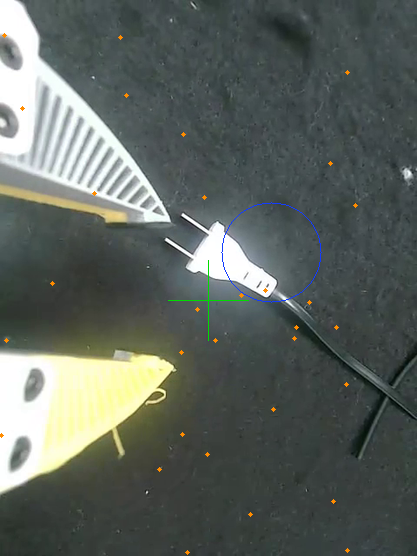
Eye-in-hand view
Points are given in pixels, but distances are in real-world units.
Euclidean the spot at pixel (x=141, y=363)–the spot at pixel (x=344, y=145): 14 cm
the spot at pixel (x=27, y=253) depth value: 16 cm
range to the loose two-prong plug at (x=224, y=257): 17 cm
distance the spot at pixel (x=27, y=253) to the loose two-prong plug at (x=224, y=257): 8 cm
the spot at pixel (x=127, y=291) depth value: 18 cm
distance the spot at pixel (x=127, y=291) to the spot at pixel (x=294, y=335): 8 cm
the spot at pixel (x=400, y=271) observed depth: 20 cm
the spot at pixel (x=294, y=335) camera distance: 20 cm
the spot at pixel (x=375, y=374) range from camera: 21 cm
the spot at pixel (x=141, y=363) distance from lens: 11 cm
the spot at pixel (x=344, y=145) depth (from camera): 18 cm
